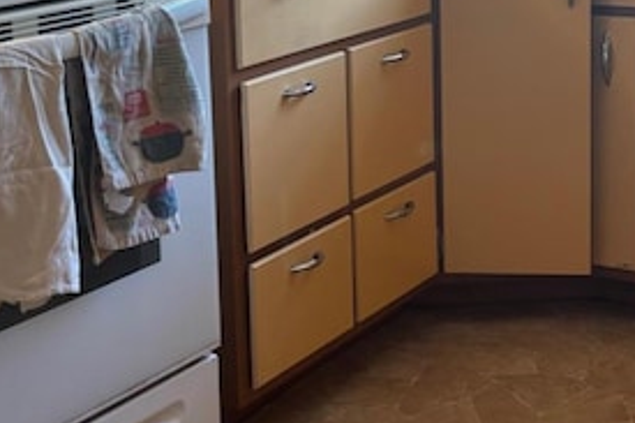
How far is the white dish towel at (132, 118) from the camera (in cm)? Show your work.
Endpoints: (136, 9), (146, 245)
Physical size ≈ 34.0 cm
Apparent size = √((146 - 136)² + (245 - 9)²) = 236 px
Focal length ≈ 1410 px
Distance from the camera = focal length · physical size / apparent size = 1410 · 34.0 / 236 = 203.1 cm
